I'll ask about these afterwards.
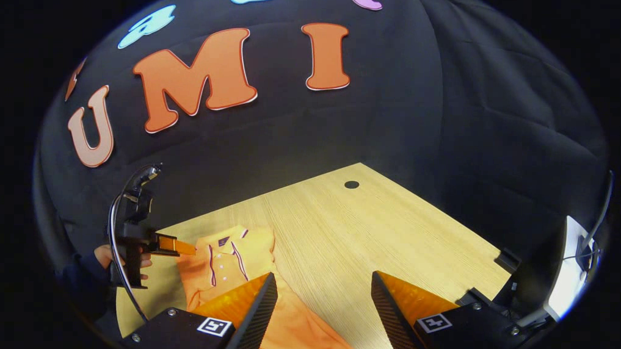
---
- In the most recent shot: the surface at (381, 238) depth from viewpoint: 42.9 cm
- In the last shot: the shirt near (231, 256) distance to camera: 42.1 cm
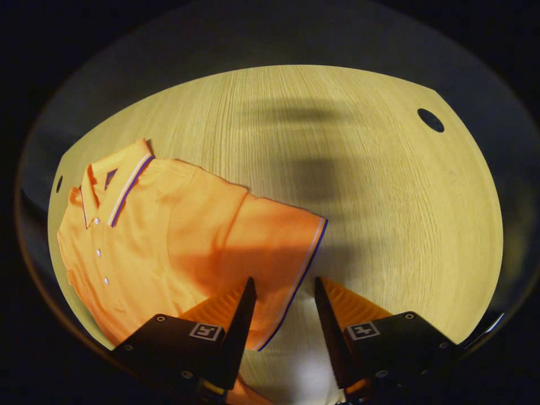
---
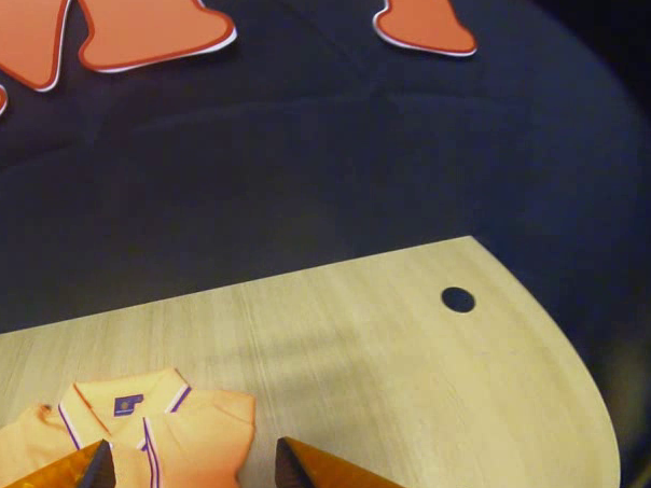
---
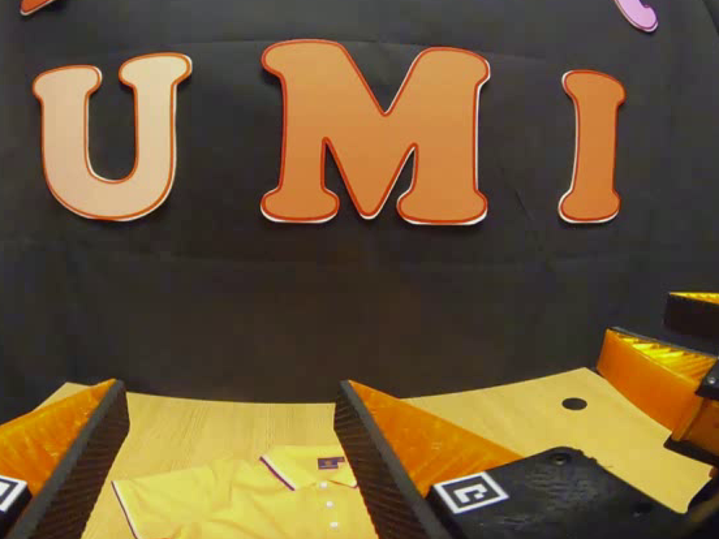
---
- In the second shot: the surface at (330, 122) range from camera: 16.8 cm
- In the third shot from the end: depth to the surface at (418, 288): 11.3 cm
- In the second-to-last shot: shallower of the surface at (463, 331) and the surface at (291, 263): The surface at (463, 331)
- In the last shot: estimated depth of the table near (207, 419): 66.6 cm
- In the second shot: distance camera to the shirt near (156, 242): 15.0 cm
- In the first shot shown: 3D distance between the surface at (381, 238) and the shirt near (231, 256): 37.7 cm
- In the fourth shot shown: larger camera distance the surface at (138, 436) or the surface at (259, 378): The surface at (259, 378)
